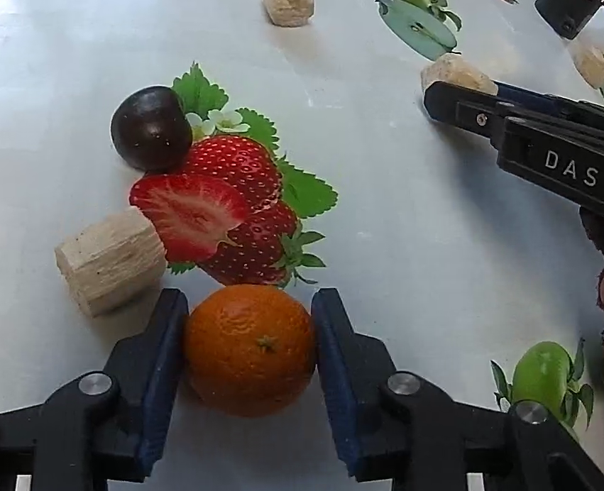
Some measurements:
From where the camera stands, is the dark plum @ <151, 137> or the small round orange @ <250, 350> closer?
The small round orange
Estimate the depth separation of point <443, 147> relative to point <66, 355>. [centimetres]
9.1cm
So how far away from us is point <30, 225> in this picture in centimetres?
12.0cm
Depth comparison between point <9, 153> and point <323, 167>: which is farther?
Point <323, 167>
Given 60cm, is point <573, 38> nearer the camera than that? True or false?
True
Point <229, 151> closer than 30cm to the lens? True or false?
True
